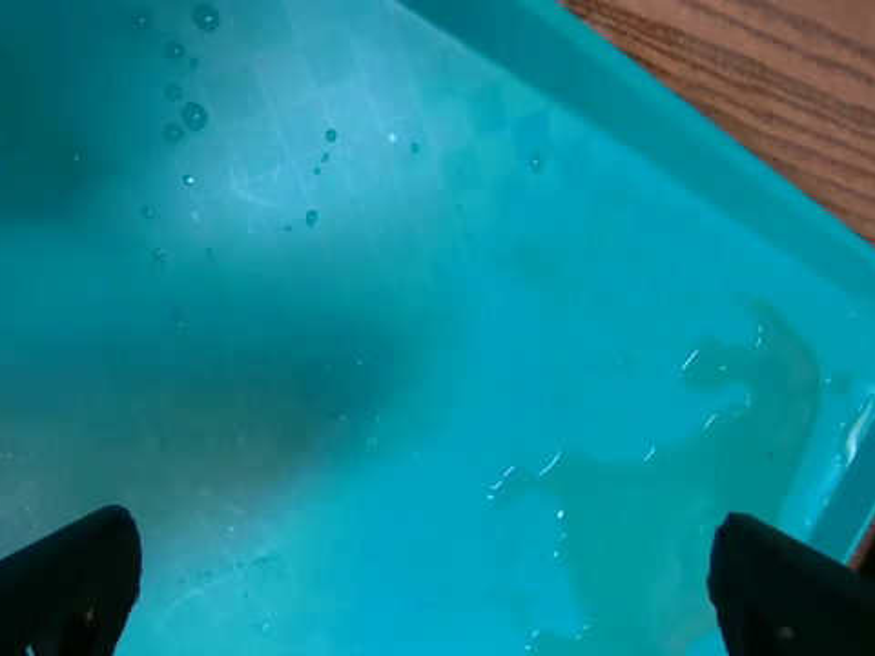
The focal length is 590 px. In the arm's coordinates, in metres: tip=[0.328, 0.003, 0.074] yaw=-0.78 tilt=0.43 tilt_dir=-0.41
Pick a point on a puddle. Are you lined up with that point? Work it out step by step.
Puddle: at (697, 458)
Spot straight below the gripper: (309, 367)
Error right in the image ≈ 0.161 m
Error up in the image ≈ -0.065 m
Image right, in the arm's axes = (cos(yaw), sin(yaw)) = (cos(-0.78), sin(-0.78)) = (0.711, -0.703)
Image up, in the arm's axes = (-sin(yaw), cos(yaw)) = (0.703, 0.711)
Move = error right × image right + error up × image up = 0.161 × (0.711, -0.703) + (-0.065) × (0.703, 0.711) = (0.069, -0.159) m
Goal = tip + move = (0.328, 0.003) + (0.069, -0.159) = (0.397, -0.156) m
Length of the move = √(0.069² + (-0.159)²) = 0.173 m
Lined up (within 0.02 m)? 0.173 ≥ 0.02, so no
